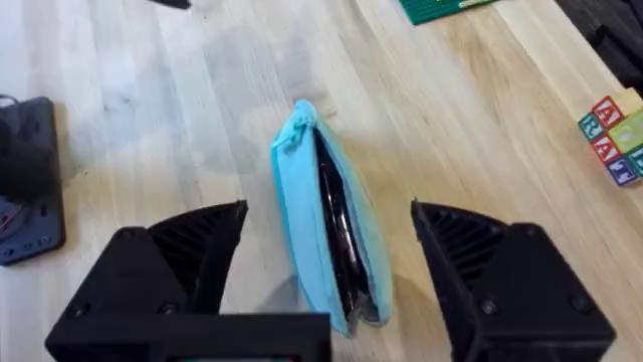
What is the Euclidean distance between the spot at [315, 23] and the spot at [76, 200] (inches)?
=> 14.8 inches
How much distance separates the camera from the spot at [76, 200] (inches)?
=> 16.5 inches
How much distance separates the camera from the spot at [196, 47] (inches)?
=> 19.7 inches
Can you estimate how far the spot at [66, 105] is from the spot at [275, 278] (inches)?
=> 13.8 inches
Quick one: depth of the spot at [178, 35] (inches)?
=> 20.0 inches
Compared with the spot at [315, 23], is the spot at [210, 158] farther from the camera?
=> no
